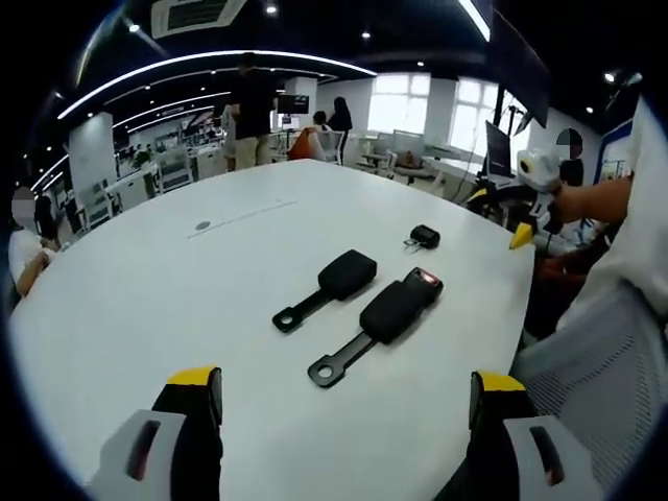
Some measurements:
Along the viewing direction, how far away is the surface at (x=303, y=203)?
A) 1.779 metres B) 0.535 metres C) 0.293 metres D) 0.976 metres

B

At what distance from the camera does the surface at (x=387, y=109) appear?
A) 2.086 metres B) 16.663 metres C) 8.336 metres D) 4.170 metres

D

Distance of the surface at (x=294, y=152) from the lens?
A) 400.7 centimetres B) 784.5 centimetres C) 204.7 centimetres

C

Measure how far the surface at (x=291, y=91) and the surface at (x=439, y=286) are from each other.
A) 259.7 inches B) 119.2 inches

A

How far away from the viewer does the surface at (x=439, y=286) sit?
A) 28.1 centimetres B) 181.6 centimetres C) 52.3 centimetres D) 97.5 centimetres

A

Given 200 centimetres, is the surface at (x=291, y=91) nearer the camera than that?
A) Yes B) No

B

